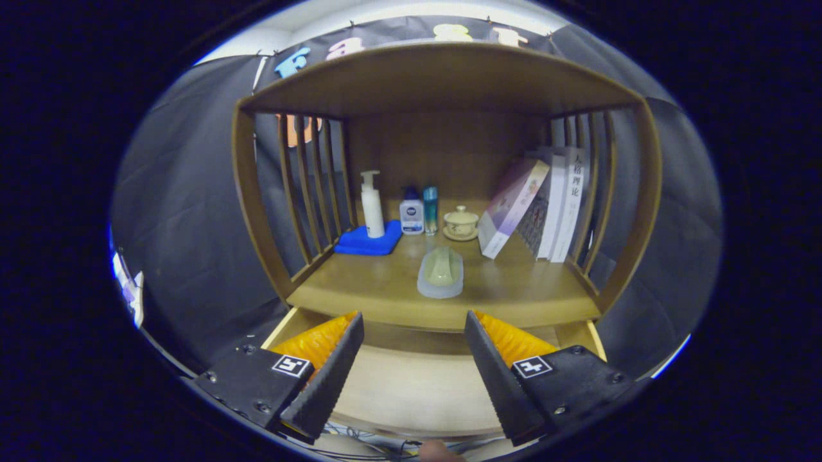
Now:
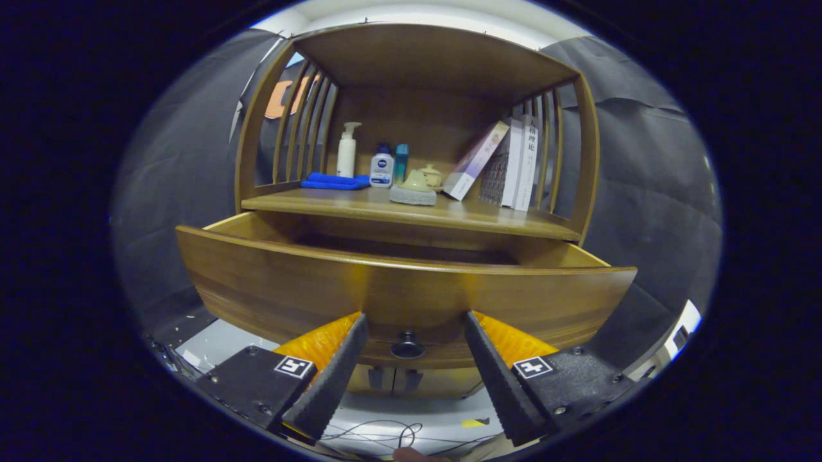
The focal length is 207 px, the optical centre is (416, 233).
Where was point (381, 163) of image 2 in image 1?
[410, 211]
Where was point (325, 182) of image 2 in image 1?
[358, 247]
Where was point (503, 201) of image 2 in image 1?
[540, 253]
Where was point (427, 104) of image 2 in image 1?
[449, 129]
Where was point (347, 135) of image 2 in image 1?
[367, 186]
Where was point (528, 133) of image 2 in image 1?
[572, 174]
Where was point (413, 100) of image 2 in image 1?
[431, 126]
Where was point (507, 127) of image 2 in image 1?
[547, 168]
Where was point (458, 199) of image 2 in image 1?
[492, 258]
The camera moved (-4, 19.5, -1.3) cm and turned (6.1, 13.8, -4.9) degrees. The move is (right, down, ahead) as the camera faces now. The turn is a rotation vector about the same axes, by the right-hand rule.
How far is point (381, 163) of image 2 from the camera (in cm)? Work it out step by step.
Same point in image 1: (410, 211)
Lens distortion: too large to triangulate
Estimated depth ≈ 51.3 cm
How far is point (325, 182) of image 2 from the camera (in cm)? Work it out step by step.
Same point in image 1: (358, 247)
Lens distortion: too large to triangulate
Estimated depth ≈ 41.7 cm
